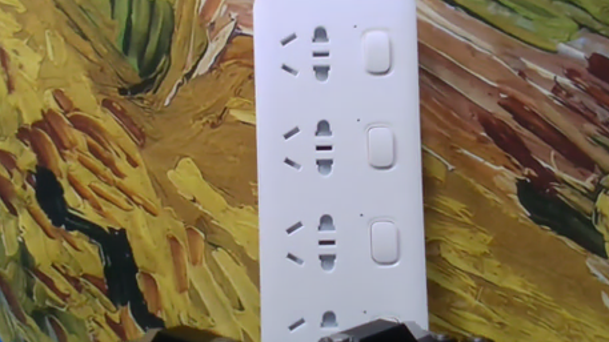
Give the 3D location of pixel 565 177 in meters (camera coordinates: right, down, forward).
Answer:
(0.126, 0.003, 0.296)

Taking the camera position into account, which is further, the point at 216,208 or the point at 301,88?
the point at 216,208

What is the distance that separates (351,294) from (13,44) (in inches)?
7.84

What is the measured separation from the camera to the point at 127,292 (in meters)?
0.288

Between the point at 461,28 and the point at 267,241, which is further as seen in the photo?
the point at 461,28

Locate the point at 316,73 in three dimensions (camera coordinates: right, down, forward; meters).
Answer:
(0.005, -0.043, 0.263)

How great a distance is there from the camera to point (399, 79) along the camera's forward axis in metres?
0.264

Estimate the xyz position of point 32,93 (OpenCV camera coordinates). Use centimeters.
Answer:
(-13.1, -3.7, 28.8)

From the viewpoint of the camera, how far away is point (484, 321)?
293 mm

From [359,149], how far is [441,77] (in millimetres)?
64

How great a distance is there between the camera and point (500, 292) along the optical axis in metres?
0.294

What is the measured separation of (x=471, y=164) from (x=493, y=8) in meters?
0.077

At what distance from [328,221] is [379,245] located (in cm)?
2.4

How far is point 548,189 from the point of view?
295mm

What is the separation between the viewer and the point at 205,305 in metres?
0.289

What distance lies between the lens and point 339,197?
0.861 ft

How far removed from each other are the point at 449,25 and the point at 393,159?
79mm

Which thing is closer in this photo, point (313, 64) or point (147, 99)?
point (313, 64)

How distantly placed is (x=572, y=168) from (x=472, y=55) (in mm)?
73

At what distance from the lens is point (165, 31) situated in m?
0.290

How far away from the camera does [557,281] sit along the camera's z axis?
0.295 m
